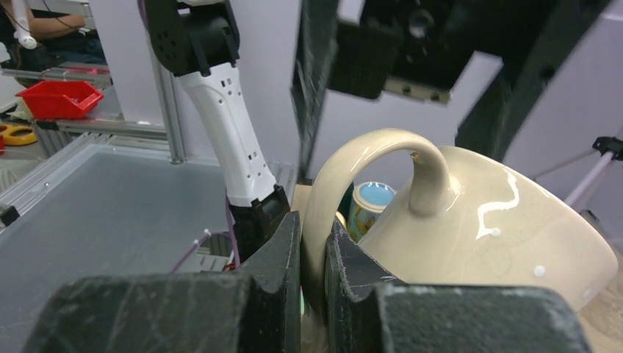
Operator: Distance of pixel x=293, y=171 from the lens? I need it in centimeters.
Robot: Approximately 79.7 centimetres
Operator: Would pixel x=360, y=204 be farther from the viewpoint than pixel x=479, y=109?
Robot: Yes
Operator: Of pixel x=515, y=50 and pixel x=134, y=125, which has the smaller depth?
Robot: Pixel x=515, y=50
